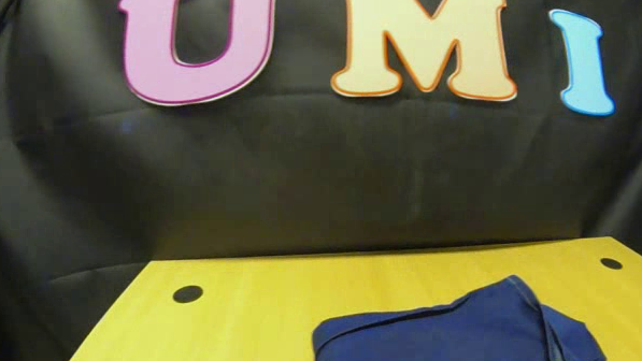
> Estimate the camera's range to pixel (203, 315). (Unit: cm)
44.8 cm
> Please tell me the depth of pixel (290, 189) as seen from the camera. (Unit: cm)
58.1 cm
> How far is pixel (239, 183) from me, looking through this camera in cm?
57.8 cm
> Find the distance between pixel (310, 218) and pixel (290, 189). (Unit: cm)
6.8 cm
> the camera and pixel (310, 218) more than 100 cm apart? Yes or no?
no
